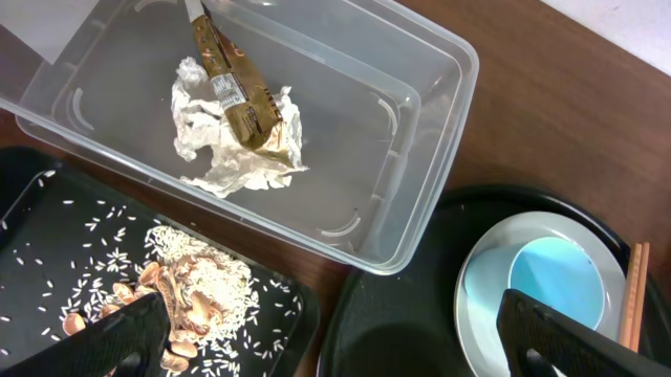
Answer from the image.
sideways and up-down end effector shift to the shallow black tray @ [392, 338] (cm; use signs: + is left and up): (-5.1, -18.5)
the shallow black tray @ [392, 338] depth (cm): 30.8
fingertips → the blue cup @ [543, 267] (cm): 25.9
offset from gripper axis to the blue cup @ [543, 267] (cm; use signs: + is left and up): (-17.4, -11.1)
